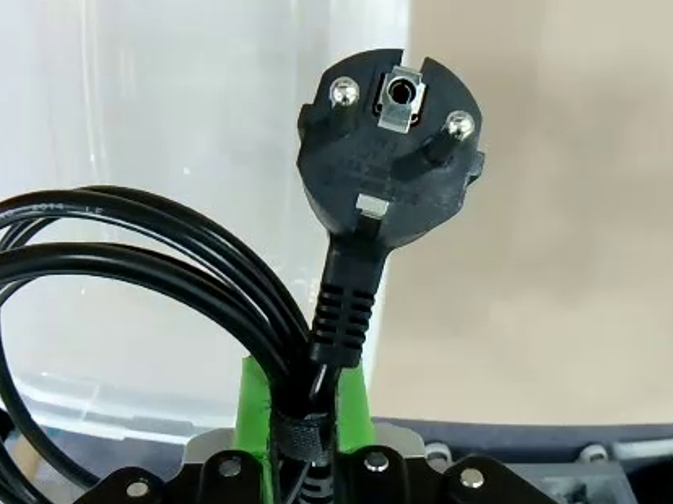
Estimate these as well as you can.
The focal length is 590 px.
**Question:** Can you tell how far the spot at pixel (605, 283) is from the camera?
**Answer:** 37.3 cm

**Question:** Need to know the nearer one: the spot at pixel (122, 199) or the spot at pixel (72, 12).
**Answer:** The spot at pixel (122, 199)

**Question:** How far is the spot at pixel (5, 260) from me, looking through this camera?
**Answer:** 11.7 cm

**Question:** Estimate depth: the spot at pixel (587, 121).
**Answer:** 32.5 cm

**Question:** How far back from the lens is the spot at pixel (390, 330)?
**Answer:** 39.0 cm

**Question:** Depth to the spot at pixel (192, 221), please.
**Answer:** 13.0 cm

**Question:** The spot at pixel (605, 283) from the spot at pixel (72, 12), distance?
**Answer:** 37.4 cm

